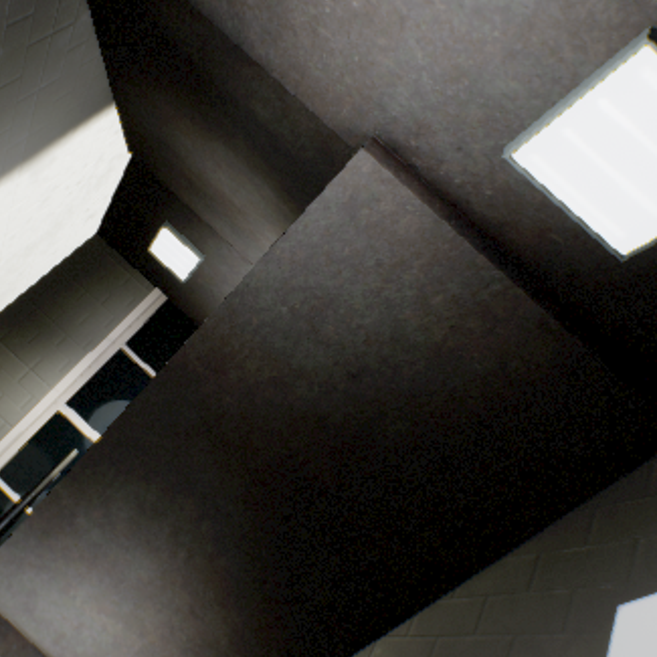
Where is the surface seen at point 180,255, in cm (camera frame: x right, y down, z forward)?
(-147, -72, 612)

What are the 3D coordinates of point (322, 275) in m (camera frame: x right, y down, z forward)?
(-0.04, -0.21, 2.47)

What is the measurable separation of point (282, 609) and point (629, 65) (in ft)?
8.32

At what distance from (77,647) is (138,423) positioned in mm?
1440

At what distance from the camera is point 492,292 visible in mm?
2417

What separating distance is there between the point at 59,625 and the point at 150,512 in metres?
0.97

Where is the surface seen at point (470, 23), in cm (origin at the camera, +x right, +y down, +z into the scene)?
(40, -91, 196)

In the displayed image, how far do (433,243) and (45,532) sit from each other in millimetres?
2331

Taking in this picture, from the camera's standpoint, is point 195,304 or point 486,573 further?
point 195,304

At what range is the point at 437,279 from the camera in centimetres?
242

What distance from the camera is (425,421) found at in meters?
2.63

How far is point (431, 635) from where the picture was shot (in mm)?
2763

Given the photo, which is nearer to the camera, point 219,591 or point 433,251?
point 433,251

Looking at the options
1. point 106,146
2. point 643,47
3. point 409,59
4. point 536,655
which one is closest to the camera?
point 643,47

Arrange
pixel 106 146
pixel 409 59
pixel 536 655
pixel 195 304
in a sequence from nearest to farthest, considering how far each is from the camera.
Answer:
pixel 409 59 < pixel 536 655 < pixel 106 146 < pixel 195 304

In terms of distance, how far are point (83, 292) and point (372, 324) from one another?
4.64 metres

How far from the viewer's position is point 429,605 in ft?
9.58

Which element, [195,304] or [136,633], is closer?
[136,633]

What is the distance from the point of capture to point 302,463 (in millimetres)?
2769

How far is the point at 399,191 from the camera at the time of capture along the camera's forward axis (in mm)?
2323

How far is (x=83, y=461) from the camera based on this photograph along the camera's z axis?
293 centimetres

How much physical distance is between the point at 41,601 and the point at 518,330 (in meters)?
2.71

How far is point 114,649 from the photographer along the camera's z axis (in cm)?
331
